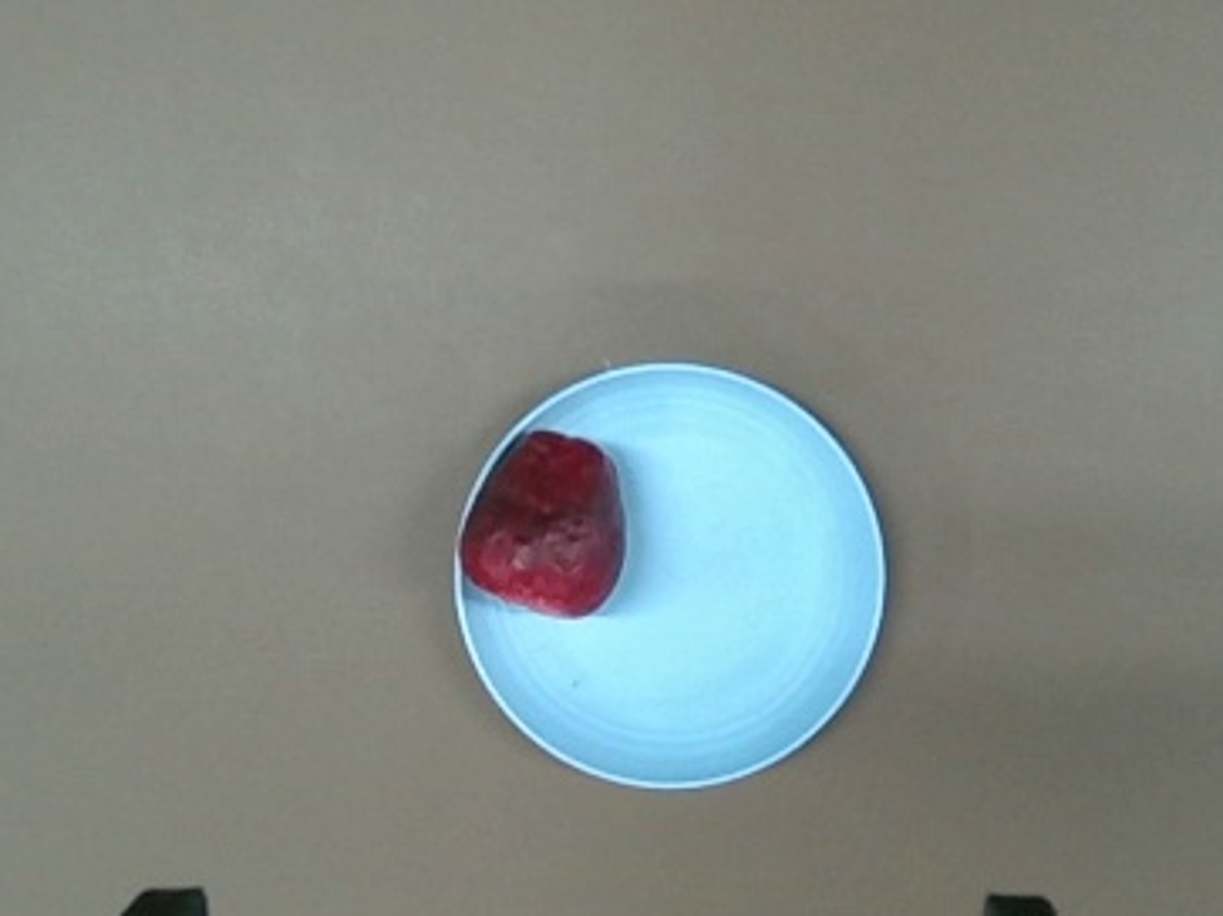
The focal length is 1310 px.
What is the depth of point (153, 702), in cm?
64.1
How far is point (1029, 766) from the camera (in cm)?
63.9
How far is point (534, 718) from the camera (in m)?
0.621
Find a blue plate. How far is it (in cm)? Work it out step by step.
Position in the image: (729, 641)
Opposite edges: (670, 365), (670, 786)
Size in the image = 786 - 365 = 421 px
Actual size: about 19.9 cm
Depth = focal length * actual size / size in the image = 1310 * 19.9 / 421 = 61.9 cm
